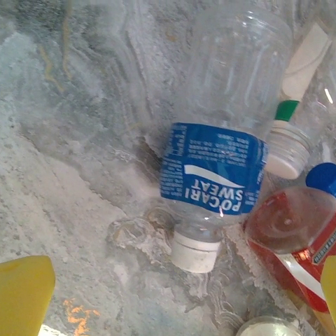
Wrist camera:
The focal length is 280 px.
Along the gripper's forward direction, how far do the fingertips have left to the red-labelled bottle at <299, 241> (cm)? No need to be exact. Tell me briefly.
Approximately 8 centimeters.
Distance from the end of the fingers to the blue-labelled bottle at <214, 171>, please. I need it in cm. No need to be exact. Tell me briefly.
Distance is 7 centimeters.
How far sideways must you move the gripper to be aligned with the red-labelled bottle at <299, 241> (cm)? No need to be exact. Tell me briefly.
Best guess: 8 centimeters right.
